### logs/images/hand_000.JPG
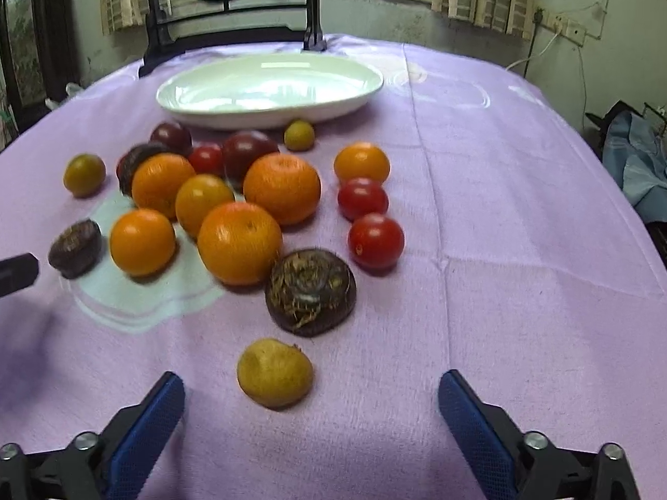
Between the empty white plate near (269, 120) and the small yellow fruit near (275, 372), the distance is 20.8 cm.
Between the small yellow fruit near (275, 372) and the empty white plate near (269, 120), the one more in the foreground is the small yellow fruit.
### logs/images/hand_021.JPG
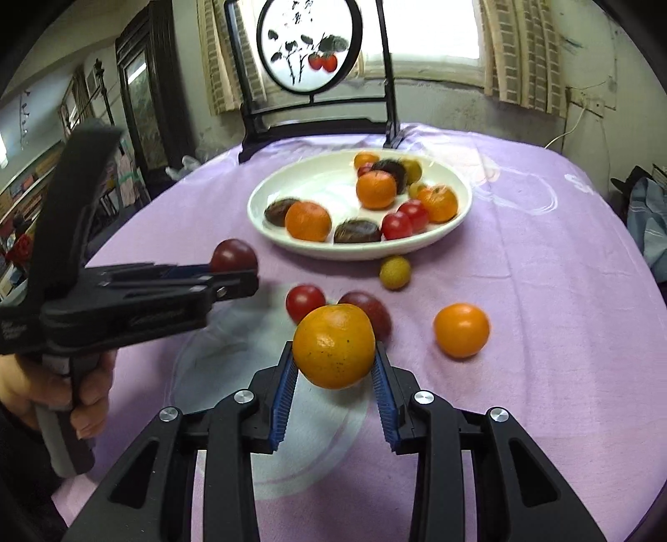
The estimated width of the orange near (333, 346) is 3.5 cm.
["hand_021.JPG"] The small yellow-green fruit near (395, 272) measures 2.6 cm across.
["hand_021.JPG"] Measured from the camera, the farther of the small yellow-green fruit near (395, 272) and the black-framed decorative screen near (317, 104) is the black-framed decorative screen.
